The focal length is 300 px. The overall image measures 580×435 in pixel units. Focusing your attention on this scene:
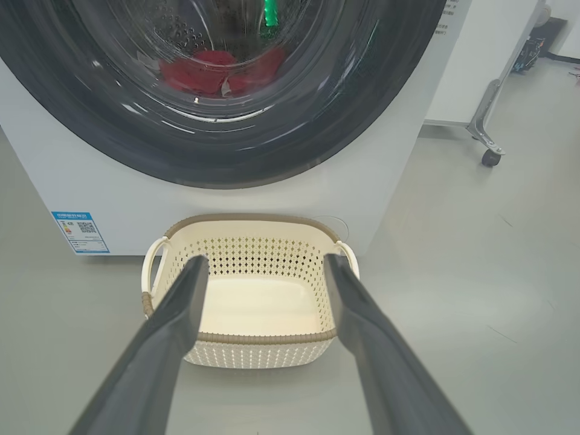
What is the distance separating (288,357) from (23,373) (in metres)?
0.41

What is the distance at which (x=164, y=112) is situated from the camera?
363mm

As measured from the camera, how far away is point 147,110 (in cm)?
35.1

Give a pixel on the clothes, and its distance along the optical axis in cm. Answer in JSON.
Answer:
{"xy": [212, 67], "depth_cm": 41.8}

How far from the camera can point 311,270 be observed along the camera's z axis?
561 mm

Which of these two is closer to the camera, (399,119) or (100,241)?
(399,119)

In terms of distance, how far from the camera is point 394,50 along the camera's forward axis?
1.088ft

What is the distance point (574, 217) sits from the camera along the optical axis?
0.92 m

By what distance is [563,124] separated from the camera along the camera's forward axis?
153.1 cm

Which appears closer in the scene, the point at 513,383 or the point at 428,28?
the point at 428,28

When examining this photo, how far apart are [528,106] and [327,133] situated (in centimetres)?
184.4

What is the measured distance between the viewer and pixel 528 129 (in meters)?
1.42

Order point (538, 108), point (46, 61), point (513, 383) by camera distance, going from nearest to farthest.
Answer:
point (46, 61), point (513, 383), point (538, 108)

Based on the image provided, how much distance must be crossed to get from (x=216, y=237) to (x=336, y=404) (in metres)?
0.33

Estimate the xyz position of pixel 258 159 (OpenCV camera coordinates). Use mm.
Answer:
(-42, -75, 389)

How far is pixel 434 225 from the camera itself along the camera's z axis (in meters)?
0.80

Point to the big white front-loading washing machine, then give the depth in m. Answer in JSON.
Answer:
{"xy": [74, 181], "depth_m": 0.422}

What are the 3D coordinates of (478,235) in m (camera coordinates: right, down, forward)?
(0.478, 0.049, 0.790)

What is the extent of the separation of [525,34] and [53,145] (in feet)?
4.24
